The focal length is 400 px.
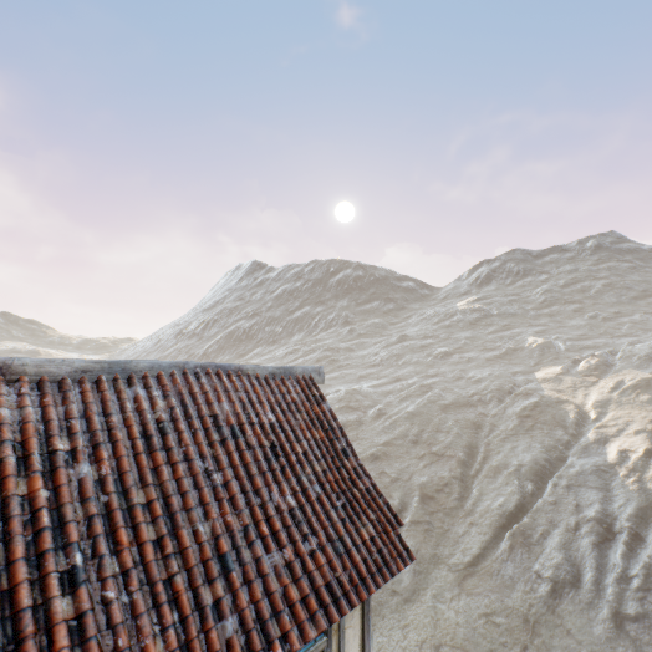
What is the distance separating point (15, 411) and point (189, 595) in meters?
2.63

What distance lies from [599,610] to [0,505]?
82.3 feet

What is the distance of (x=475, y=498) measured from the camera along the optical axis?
27.9m

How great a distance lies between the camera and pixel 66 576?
3674mm

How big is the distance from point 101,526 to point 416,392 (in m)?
44.2

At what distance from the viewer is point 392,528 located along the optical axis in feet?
21.5

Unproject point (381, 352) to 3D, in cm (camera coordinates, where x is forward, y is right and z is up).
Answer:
(6789, 974, -477)

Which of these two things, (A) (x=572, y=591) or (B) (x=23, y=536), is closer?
(B) (x=23, y=536)

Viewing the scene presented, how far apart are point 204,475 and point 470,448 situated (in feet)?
109

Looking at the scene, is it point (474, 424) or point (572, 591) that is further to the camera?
point (474, 424)

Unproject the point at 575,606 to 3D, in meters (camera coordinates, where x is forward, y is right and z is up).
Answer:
(19.08, 12.38, -13.92)

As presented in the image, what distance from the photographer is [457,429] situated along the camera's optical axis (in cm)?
3640

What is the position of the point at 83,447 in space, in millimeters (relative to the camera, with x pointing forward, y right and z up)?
(4532, -2610, -1330)

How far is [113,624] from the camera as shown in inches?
141

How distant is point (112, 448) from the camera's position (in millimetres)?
4744

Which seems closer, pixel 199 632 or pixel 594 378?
pixel 199 632

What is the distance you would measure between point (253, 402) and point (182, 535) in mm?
2461

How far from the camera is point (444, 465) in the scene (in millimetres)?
32013

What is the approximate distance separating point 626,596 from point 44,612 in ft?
83.3

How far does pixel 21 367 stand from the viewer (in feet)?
15.5

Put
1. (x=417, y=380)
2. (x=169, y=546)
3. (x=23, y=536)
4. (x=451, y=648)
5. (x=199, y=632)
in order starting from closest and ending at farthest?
(x=23, y=536) → (x=199, y=632) → (x=169, y=546) → (x=451, y=648) → (x=417, y=380)

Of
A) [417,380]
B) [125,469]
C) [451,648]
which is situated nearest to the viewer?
[125,469]

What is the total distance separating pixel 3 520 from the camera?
3.70m
